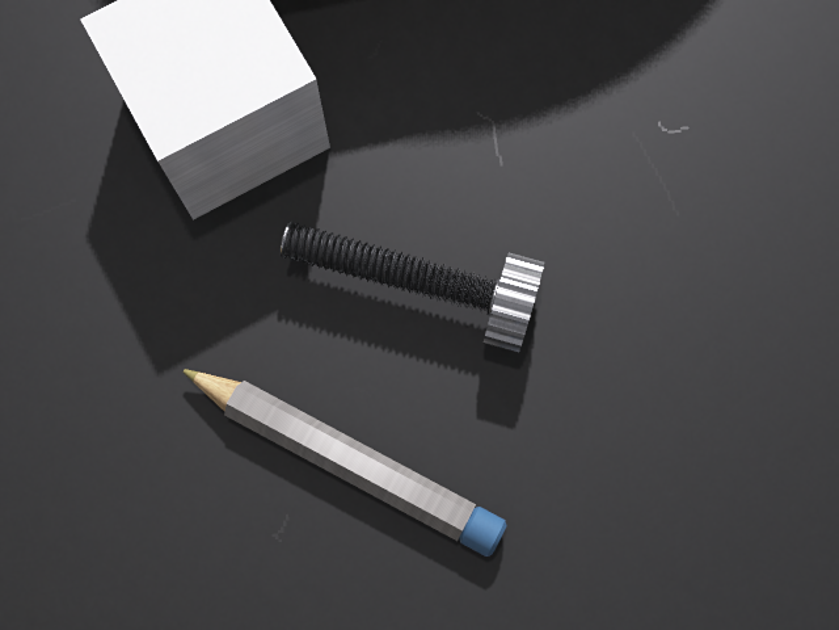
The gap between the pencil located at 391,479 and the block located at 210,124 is 4.2 centimetres.
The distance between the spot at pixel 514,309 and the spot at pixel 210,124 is 8.5 centimetres.
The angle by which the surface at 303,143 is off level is 90°.
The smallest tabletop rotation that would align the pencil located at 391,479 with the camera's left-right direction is 28°.
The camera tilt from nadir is 14°.
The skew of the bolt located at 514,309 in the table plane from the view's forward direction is 73°.
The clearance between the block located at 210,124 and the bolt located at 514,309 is 1.8 centimetres.
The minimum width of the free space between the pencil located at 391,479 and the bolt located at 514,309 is 3.3 centimetres.
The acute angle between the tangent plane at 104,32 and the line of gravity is 90°.
